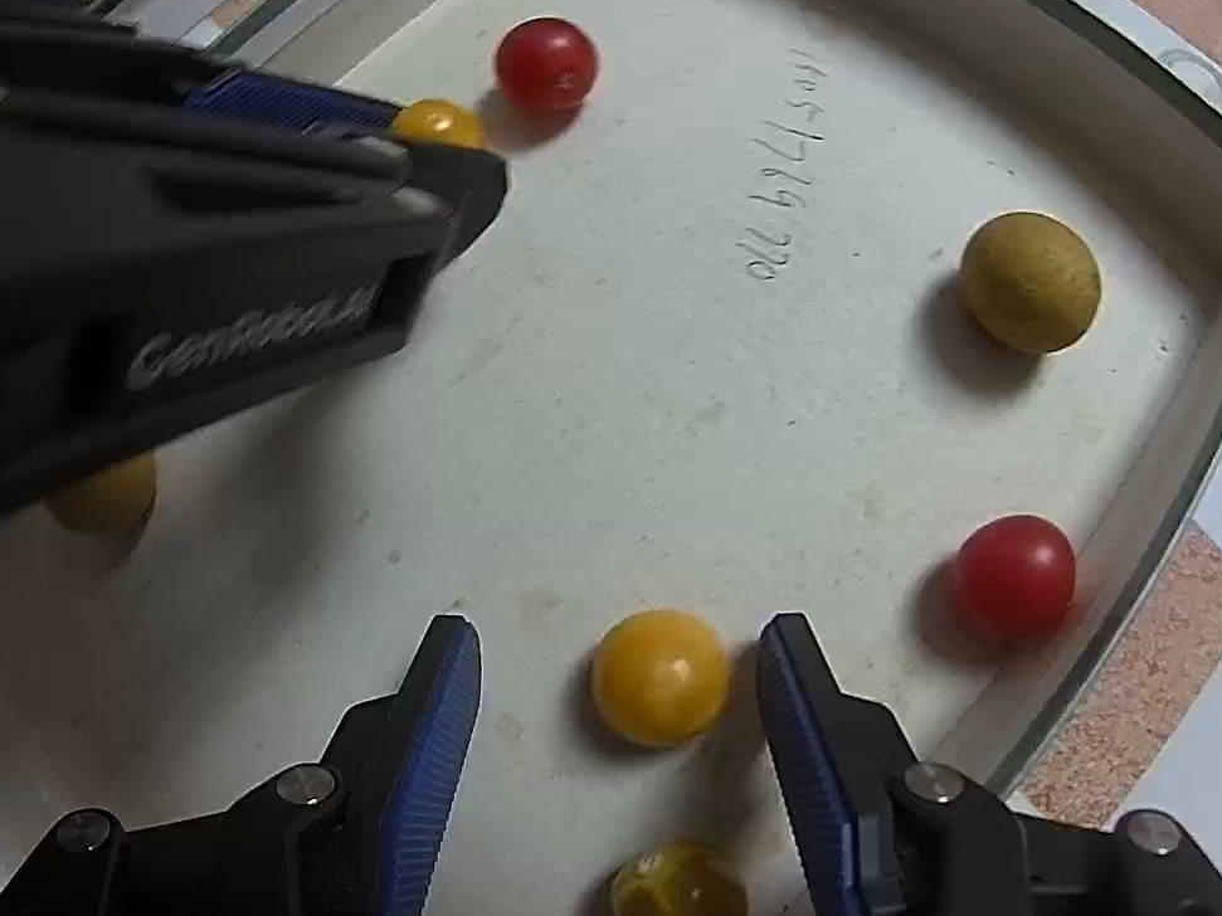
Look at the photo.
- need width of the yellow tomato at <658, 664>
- About 2.1cm
